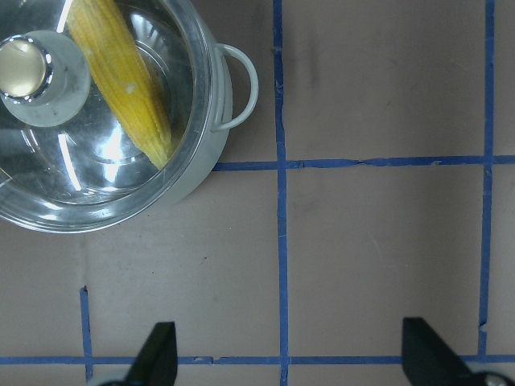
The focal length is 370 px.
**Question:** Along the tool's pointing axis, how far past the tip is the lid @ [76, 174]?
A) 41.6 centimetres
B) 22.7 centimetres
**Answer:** B

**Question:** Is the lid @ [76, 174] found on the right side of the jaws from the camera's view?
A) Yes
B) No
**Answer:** B

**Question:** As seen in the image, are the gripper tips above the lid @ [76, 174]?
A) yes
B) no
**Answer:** B

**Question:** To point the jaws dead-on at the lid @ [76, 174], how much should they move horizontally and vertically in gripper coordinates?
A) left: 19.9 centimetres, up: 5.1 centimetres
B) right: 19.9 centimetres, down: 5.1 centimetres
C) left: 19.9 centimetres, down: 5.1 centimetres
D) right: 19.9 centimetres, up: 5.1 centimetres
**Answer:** A

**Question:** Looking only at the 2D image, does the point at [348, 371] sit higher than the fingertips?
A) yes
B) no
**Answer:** B

